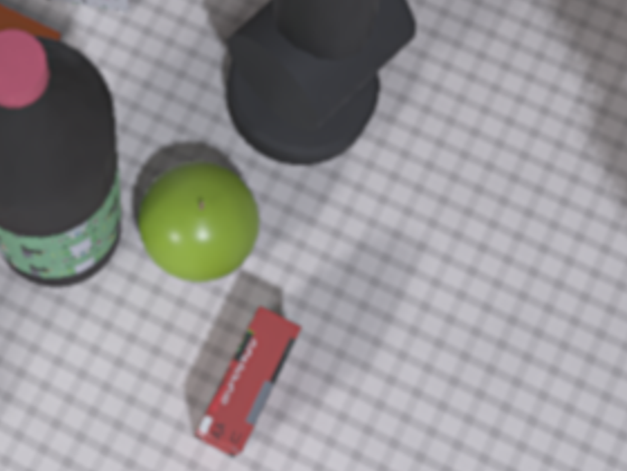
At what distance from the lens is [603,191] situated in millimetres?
866

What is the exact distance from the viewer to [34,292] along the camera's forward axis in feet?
2.62

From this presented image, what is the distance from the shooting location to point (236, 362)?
731mm

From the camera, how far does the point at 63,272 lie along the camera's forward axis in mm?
751

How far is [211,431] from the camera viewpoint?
0.72 metres
